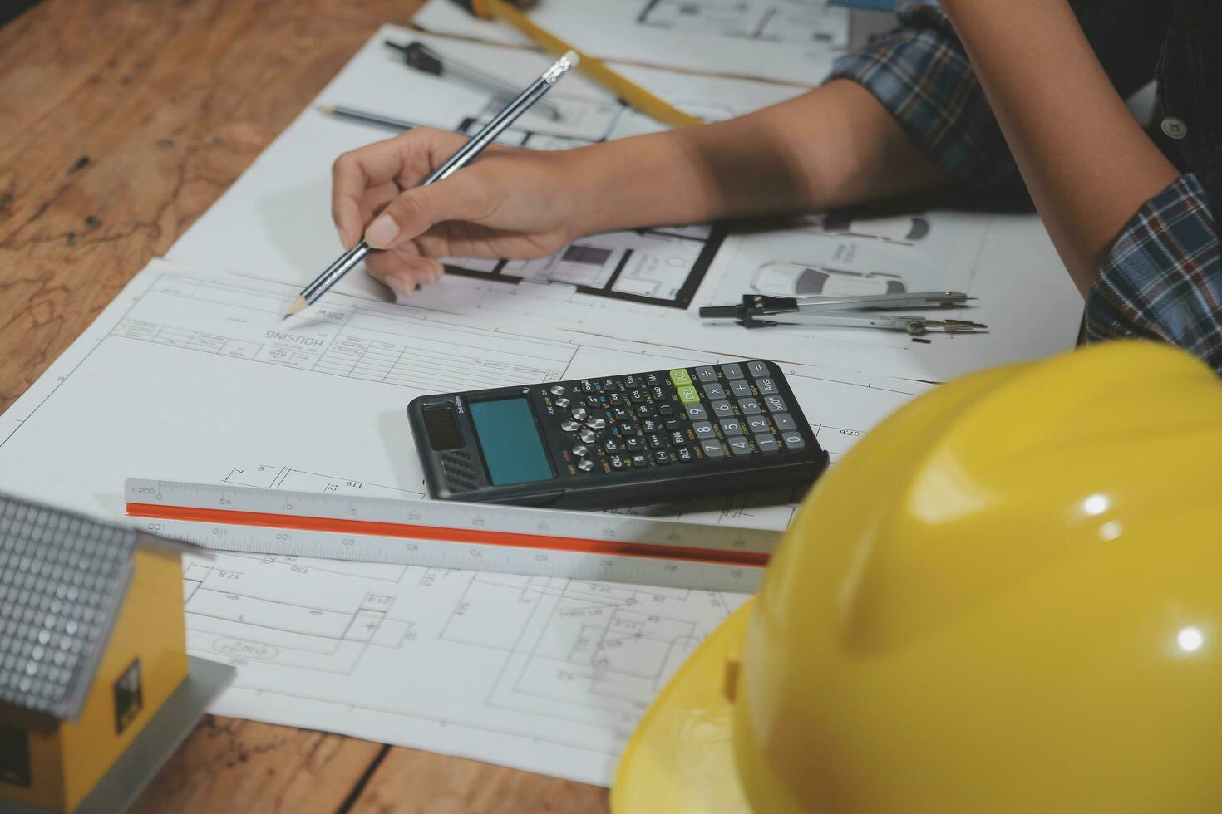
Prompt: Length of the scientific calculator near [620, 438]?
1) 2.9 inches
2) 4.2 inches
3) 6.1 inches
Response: 3

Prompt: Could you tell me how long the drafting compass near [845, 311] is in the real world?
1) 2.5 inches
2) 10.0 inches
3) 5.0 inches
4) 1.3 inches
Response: 3

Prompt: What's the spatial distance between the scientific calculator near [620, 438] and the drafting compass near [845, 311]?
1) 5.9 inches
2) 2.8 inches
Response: 1

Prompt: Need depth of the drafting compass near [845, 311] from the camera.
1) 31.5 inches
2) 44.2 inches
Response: 1

